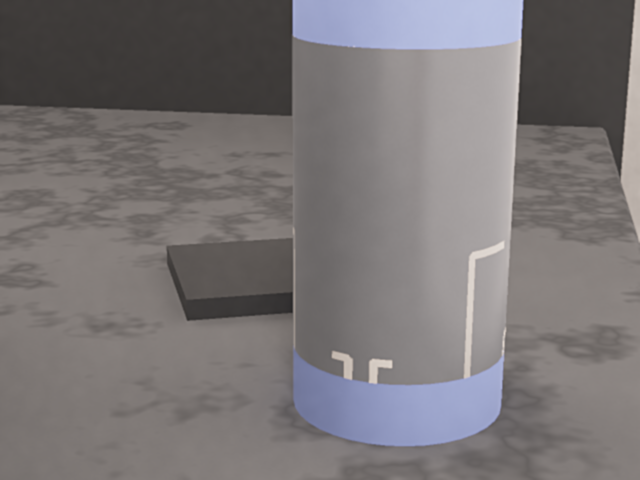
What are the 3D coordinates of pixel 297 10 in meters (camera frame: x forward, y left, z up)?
(0.253, 0.005, 0.050)

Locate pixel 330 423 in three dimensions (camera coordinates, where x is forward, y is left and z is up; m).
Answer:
(0.268, -0.002, -0.042)

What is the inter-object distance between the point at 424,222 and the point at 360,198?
0.048ft

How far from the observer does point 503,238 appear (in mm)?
262

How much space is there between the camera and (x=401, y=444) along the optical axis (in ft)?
0.86

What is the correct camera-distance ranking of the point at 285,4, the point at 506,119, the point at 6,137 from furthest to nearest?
the point at 285,4 → the point at 6,137 → the point at 506,119

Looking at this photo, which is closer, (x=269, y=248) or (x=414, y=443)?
(x=414, y=443)

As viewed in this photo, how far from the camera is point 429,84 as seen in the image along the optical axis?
23.9 centimetres

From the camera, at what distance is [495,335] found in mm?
267

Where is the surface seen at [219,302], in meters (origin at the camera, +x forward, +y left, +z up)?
(0.340, 0.030, -0.018)

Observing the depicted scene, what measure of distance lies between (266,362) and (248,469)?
2.37 inches

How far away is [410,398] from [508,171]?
55 millimetres

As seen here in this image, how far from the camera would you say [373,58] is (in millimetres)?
239

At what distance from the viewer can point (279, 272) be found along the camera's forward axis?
1.188 feet

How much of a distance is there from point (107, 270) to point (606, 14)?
34.0 centimetres

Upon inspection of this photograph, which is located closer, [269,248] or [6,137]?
[269,248]

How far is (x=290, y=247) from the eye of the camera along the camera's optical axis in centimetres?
38.8

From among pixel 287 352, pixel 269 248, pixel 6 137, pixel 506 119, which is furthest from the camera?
pixel 6 137

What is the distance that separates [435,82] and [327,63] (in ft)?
0.08

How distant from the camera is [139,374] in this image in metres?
0.30

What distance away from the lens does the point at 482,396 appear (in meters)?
0.27

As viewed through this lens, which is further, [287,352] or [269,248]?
[269,248]

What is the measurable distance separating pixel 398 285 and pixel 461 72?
48mm
